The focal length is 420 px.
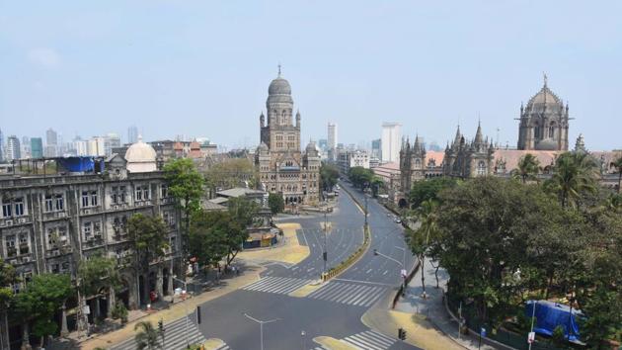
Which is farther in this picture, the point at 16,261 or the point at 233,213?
the point at 233,213

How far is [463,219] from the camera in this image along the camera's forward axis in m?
40.9

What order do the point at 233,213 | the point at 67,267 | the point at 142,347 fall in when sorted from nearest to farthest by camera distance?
the point at 142,347
the point at 67,267
the point at 233,213

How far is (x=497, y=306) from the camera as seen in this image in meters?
39.4

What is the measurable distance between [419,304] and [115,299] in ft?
115

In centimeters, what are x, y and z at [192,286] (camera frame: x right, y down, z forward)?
(-1637, 1529, 5847)

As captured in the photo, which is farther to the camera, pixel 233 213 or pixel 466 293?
pixel 233 213

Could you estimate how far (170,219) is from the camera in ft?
177

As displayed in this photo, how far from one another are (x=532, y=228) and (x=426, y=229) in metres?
14.7

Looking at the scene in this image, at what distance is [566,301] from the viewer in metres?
45.5

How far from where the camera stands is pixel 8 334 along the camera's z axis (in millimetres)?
36875

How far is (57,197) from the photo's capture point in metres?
41.6

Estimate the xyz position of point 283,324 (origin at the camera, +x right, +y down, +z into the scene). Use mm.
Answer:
(-2838, 15635, 44406)

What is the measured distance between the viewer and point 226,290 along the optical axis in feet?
185

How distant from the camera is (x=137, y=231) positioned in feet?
152

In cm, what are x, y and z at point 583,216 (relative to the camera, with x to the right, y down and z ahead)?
(2516, 378, 3916)

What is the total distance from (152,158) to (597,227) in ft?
163

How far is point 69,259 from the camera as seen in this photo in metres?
42.2

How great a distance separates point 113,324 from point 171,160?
20.5 m

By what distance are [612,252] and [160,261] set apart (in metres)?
45.9

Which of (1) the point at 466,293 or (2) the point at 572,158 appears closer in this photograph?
(1) the point at 466,293

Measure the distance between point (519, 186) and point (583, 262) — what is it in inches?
441

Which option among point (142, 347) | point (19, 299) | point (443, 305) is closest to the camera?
point (142, 347)
